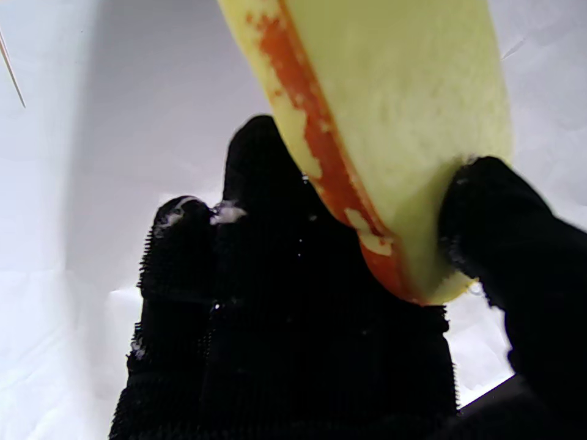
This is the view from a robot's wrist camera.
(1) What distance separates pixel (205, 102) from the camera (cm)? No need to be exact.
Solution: 55 cm.
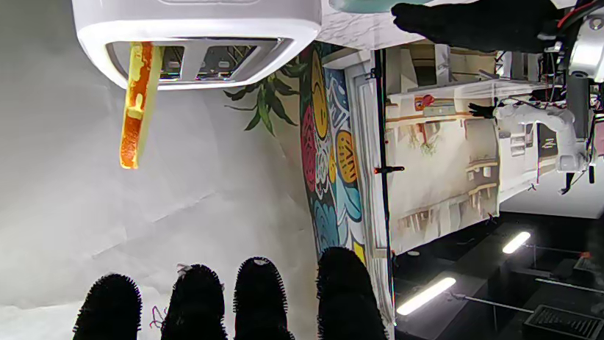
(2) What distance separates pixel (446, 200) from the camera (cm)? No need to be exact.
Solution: 350 cm.
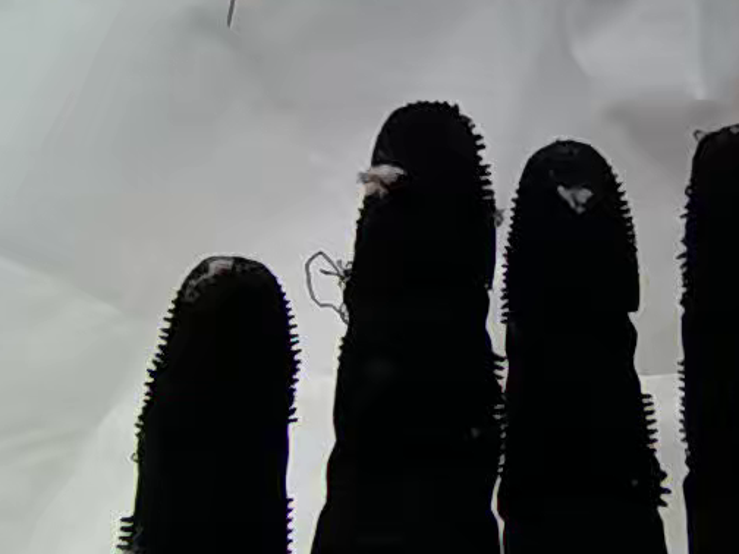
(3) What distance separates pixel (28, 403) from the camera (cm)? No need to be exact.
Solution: 81 cm.
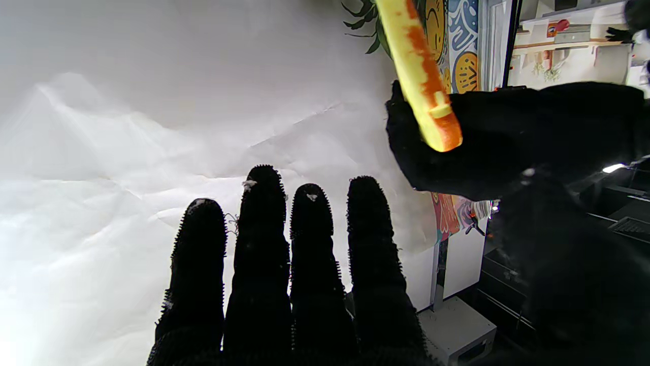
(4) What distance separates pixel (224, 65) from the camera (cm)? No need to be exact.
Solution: 63 cm.
